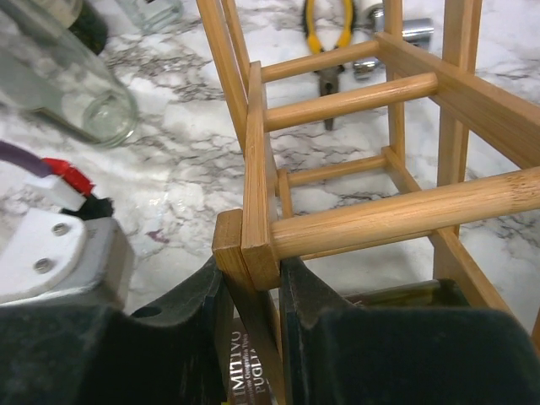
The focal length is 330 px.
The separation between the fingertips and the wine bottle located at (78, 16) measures 36.8 centimeters.
